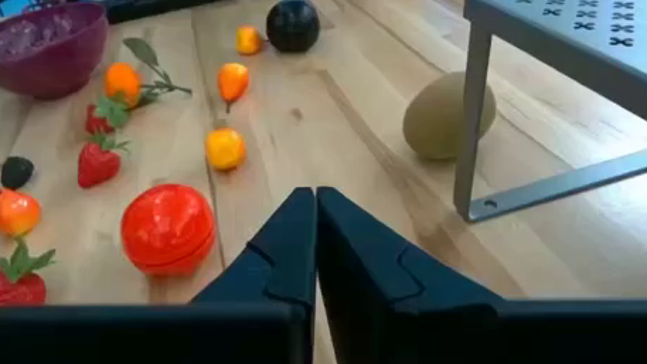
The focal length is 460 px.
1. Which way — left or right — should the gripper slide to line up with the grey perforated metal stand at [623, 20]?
right
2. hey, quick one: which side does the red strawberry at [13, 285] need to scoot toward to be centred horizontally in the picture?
right
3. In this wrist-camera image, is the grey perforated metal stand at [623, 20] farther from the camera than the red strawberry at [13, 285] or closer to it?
closer
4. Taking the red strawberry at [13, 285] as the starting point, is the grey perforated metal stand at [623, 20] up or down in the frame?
up
